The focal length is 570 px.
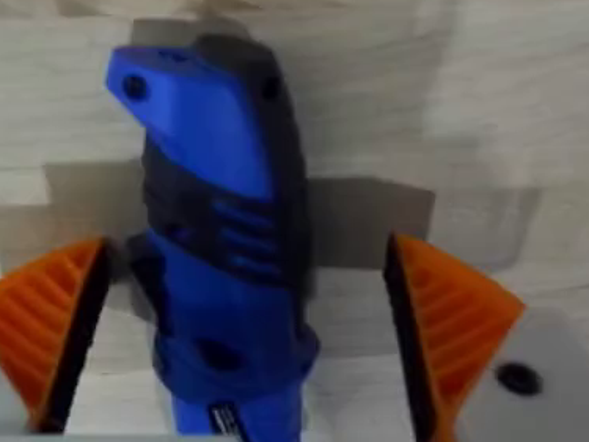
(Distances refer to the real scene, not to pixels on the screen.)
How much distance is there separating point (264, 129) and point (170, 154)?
2.8cm

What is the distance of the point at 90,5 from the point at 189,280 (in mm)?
85

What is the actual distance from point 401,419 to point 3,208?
18.9cm

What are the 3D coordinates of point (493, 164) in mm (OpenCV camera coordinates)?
(65, -19, 200)

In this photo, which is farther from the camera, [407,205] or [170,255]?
[407,205]

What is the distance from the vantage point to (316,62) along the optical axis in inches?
6.76

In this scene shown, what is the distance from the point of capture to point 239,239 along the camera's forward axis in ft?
0.542

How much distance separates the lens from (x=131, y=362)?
0.223 metres

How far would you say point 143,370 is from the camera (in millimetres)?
226

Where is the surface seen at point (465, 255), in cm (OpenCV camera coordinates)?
(6.2, 1.3, 21.8)

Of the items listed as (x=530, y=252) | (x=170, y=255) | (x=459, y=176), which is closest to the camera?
(x=170, y=255)

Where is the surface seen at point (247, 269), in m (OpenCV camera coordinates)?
(-0.013, 0.014, 0.159)

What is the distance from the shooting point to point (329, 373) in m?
0.241

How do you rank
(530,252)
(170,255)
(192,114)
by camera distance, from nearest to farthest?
(192,114) < (170,255) < (530,252)

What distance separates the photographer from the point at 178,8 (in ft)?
0.517

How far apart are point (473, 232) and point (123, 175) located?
4.88 inches

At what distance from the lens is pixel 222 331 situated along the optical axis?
0.538 feet

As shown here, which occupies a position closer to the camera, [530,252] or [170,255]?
[170,255]

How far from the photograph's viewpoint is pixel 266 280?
0.528ft

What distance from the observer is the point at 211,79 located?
0.149 meters

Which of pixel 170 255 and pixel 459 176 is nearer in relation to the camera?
pixel 170 255

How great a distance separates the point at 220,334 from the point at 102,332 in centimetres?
7.2

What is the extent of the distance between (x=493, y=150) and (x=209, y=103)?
0.099 meters
